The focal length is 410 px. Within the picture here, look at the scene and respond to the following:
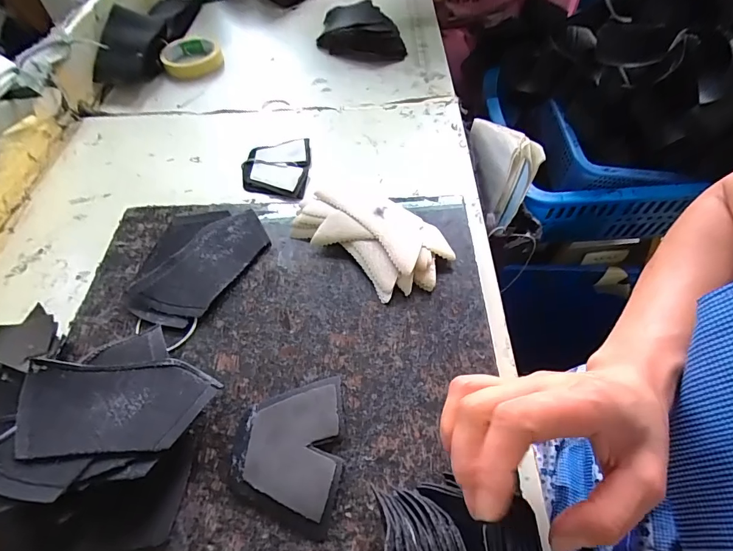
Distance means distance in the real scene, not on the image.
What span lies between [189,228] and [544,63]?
609mm

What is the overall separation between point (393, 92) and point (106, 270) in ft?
1.47

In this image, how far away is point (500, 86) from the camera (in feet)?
2.58

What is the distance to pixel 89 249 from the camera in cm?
44.3

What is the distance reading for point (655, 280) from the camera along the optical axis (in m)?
0.31

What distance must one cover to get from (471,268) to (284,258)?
0.18 m

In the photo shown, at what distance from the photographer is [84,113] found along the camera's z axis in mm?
604

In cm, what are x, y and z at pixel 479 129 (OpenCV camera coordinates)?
(14.8, -19.1, 53.5)

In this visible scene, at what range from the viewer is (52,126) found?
0.55 metres

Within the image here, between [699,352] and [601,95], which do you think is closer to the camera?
[699,352]

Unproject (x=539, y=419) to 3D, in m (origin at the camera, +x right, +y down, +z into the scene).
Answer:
(0.082, 0.068, 0.189)

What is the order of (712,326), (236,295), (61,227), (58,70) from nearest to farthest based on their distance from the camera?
(712,326) → (236,295) → (61,227) → (58,70)

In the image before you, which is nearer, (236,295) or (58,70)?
(236,295)

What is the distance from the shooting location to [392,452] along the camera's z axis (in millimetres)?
285

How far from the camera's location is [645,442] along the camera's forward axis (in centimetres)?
20.7

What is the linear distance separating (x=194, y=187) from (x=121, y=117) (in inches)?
8.03

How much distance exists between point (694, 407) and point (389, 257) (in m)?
0.24

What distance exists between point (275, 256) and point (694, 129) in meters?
0.65

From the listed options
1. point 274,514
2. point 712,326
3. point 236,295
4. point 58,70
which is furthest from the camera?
point 58,70

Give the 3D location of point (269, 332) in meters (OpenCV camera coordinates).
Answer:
(-0.082, 0.048, 0.349)

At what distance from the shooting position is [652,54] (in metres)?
0.59

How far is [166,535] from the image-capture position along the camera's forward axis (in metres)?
0.26

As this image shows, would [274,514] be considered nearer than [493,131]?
Yes
